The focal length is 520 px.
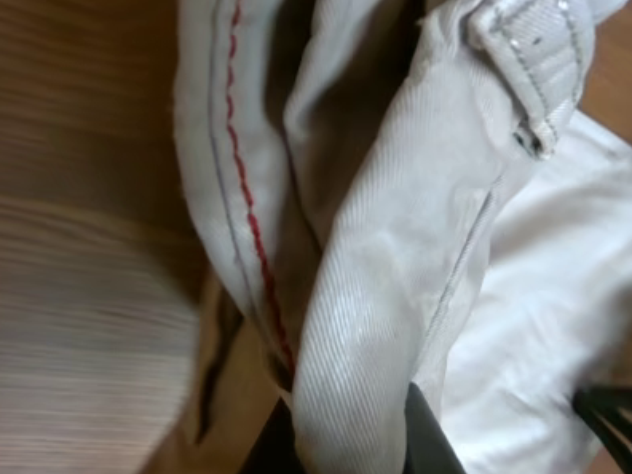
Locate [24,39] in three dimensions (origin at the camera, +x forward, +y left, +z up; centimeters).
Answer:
(24.7, 13.5, 9.2)

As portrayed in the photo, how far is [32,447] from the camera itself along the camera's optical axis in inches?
12.06

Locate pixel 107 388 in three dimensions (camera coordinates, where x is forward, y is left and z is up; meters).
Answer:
(0.307, 0.118, -0.087)

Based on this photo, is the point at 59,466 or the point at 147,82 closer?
the point at 147,82

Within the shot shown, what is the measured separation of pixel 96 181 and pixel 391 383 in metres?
0.235

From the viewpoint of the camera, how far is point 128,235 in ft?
0.936

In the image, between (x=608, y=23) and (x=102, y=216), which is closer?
(x=102, y=216)

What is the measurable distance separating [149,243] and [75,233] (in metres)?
0.036

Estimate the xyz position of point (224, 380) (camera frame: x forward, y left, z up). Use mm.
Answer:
(311, 53, -84)

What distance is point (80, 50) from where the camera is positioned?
254mm

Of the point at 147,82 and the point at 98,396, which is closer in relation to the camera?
the point at 147,82

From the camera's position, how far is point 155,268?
295mm

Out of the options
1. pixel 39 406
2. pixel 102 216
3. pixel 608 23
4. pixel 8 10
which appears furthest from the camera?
pixel 608 23

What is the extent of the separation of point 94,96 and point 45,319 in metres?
0.121

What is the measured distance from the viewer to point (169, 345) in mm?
310

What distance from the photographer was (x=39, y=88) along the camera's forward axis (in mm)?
254

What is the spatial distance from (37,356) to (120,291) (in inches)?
2.19

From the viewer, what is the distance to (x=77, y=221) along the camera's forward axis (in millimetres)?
277

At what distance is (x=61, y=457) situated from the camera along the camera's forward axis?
312mm

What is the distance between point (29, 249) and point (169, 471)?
0.157 meters

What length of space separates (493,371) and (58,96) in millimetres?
321

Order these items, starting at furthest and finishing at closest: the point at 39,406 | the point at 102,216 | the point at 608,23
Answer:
the point at 608,23, the point at 39,406, the point at 102,216

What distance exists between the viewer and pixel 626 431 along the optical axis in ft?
1.216
